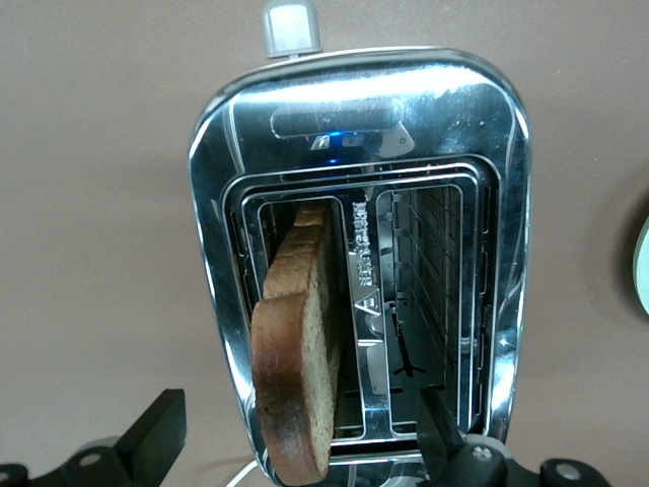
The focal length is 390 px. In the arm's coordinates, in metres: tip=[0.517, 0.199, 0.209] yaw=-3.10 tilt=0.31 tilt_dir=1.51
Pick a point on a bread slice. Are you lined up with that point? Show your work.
Bread slice: pixel (296, 349)
Spot straight below the gripper: (303, 396)
Error right in the picture: about -0.001 m
Error up in the picture: about 0.028 m
Picture right, in the arm's axes = (cos(yaw), sin(yaw)) = (cos(-3.10), sin(-3.10)) = (-0.999, -0.042)
Picture up, in the arm's axes = (-sin(yaw), cos(yaw)) = (0.042, -0.999)
Move = error right * picture right + error up * picture up = -0.001 * (-0.999, -0.042) + 0.028 * (0.042, -0.999) = (0.002, -0.028) m
Target = tip + move = (0.517, 0.199) + (0.002, -0.028) = (0.519, 0.171) m
Length of the move = sqrt(0.002^2 + (-0.028)^2) = 0.028 m
Lined up (within 0.02 m)? 0.028 >= 0.02, so no
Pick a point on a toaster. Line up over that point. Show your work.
Toaster: pixel (409, 137)
Spot straight below the gripper: (303, 396)
Error right in the picture: about 0.043 m
Error up in the picture: about 0.099 m
Picture right, in the arm's axes = (cos(yaw), sin(yaw)) = (cos(-3.10), sin(-3.10)) = (-0.999, -0.042)
Picture up, in the arm's axes = (-sin(yaw), cos(yaw)) = (0.042, -0.999)
Move = error right * picture right + error up * picture up = 0.043 * (-0.999, -0.042) + 0.099 * (0.042, -0.999) = (-0.039, -0.101) m
Target = tip + move = (0.517, 0.199) + (-0.039, -0.101) = (0.478, 0.098) m
Length of the move = sqrt((-0.039)^2 + (-0.101)^2) = 0.108 m
Lined up already (within 0.02 m)? 0.108 >= 0.02, so no
